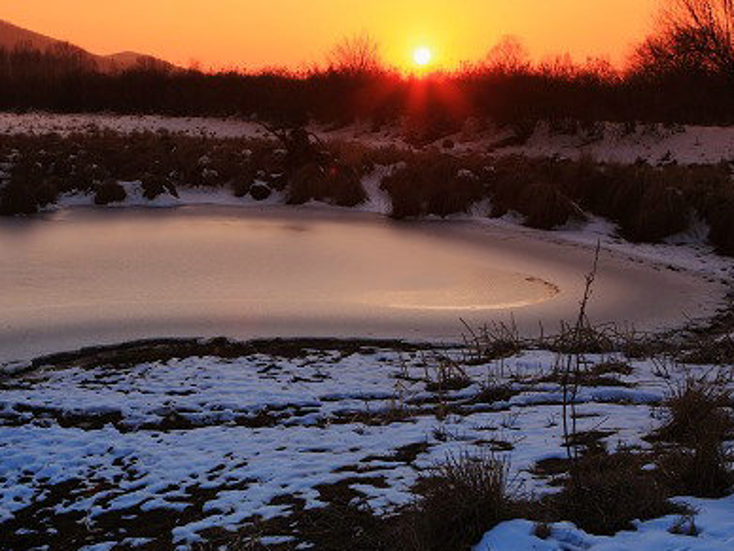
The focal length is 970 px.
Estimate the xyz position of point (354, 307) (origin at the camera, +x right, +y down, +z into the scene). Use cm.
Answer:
(-15, 34, 1042)

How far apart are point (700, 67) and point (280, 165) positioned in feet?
30.8

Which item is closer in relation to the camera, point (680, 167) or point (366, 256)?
point (366, 256)

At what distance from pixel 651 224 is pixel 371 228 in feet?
14.7

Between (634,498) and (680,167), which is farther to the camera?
(680,167)

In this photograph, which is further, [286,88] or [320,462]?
[286,88]

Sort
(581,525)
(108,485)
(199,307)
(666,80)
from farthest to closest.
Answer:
1. (666,80)
2. (199,307)
3. (108,485)
4. (581,525)

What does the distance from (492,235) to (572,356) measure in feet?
27.7

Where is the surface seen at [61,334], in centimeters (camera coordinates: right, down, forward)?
(-290, 56, 892)

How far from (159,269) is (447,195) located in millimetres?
7883

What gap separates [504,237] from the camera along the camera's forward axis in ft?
53.1

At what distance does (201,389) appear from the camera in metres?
7.27

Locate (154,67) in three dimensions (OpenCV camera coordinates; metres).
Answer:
(-8.35, -8.17, 37.15)

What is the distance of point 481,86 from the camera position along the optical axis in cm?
2820

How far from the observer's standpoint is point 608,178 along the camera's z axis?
712 inches

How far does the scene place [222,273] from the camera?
39.5 ft

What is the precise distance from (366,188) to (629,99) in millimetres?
7865

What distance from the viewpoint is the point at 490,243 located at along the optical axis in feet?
51.0

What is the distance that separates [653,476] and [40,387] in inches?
181

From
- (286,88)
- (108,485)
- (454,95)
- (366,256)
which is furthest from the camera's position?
(286,88)

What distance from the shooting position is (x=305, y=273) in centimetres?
1227

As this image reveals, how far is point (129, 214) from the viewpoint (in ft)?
57.1

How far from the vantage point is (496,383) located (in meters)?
7.26
